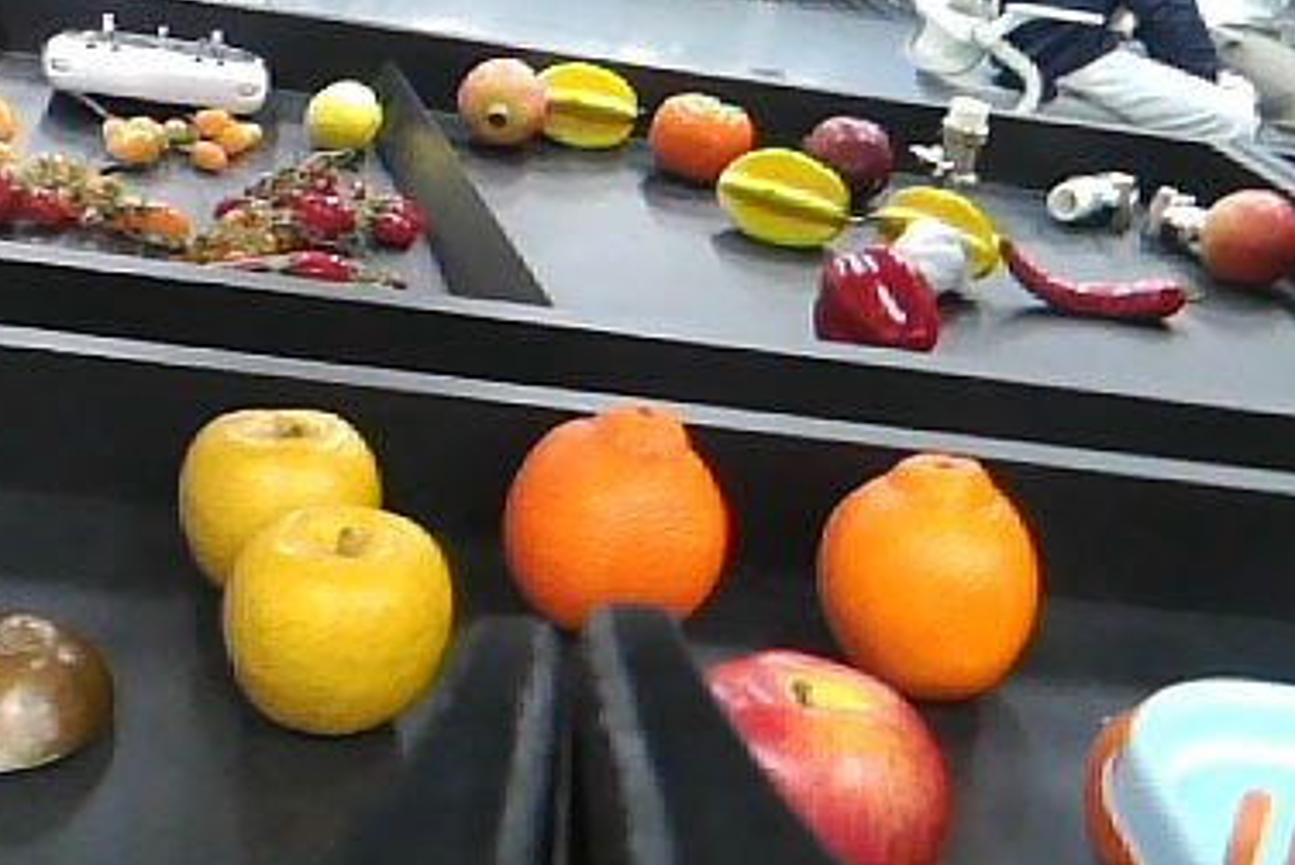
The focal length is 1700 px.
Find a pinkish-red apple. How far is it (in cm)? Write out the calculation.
Position in the image: (835, 759)
Endpoints: (768, 651), (936, 861)
Size in the image = sqrt((936 - 768)^2 + (861 - 651)^2) = 269 px
Actual size: about 8.2 cm
Distance = focal length * actual size / size in the image = 1700 * 8.2 / 269 = 51.8 cm
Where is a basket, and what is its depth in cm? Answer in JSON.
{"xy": [1231, 735], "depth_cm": 42.9}
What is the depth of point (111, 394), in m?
0.75
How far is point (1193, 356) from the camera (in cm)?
121.1
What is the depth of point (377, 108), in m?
1.36
